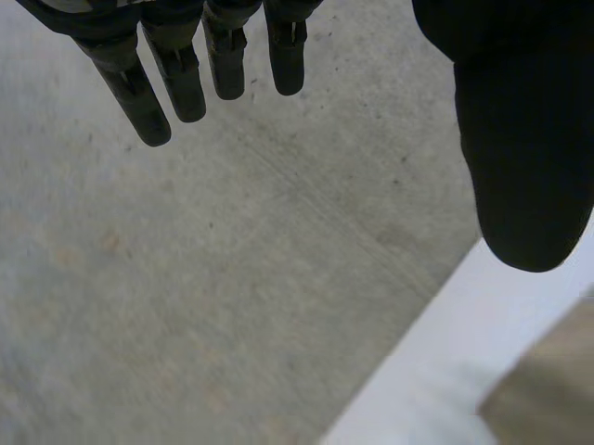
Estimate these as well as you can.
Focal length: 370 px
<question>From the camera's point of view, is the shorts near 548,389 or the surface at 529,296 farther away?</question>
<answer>surface at 529,296</answer>
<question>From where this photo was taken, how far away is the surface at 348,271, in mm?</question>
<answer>537</answer>
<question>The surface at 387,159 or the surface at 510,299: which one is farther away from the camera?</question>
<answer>surface at 387,159</answer>
